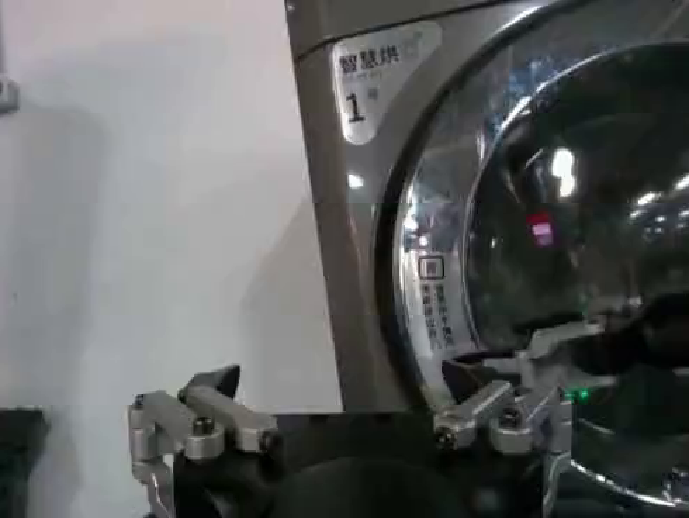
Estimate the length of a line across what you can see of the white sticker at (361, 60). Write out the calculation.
Real size ~ 8.9 cm
Edge pixels: (338, 43), (401, 88)
Size in the image = sqrt((401 - 338)**2 + (88 - 43)**2) = 77 px
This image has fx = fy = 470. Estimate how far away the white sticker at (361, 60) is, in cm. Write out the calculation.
Distance from the camera = focal length * real size / size in the image = 470 * 8.9 / 77 = 54.3 cm
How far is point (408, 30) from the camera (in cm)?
51.0
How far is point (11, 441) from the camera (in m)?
1.20
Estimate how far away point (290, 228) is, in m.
1.29
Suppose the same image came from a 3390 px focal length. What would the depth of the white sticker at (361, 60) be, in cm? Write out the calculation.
Distance from the camera = focal length * real size / size in the image = 3390 * 8.9 / 77 = 391.8 cm
